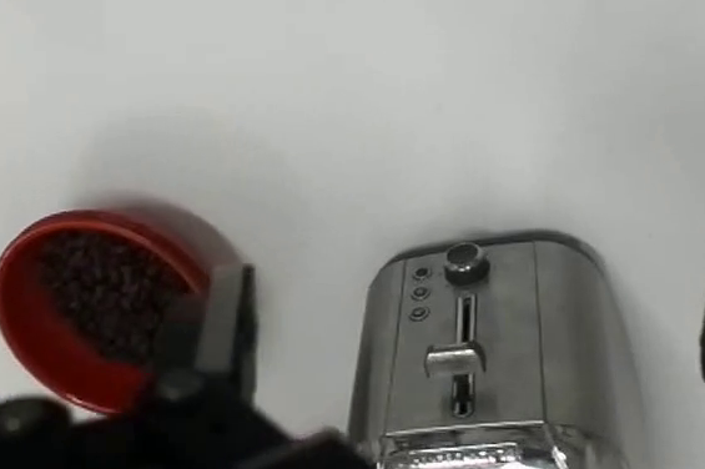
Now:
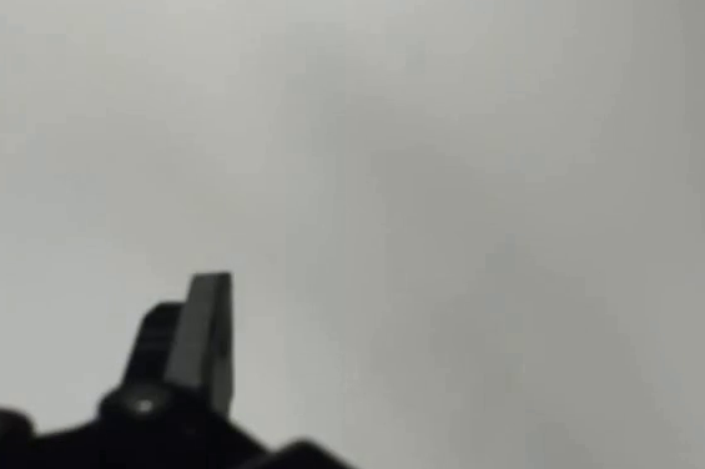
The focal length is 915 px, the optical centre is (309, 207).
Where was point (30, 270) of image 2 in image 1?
out of view
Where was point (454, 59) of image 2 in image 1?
out of view
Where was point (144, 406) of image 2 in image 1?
on the gripper
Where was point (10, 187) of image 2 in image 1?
out of view
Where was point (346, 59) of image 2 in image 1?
out of view
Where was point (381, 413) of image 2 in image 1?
out of view
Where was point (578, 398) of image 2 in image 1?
out of view
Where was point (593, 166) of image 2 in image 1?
out of view
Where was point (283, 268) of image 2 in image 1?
out of view
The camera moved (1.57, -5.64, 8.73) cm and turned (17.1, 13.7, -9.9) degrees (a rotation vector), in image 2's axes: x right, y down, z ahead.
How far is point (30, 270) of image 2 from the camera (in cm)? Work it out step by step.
In image 1: out of view, so can't triangulate
Estimated depth ≈ 44.5 cm
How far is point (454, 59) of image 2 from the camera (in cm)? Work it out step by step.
In image 1: out of view, so can't triangulate
Estimated depth ≈ 41.2 cm
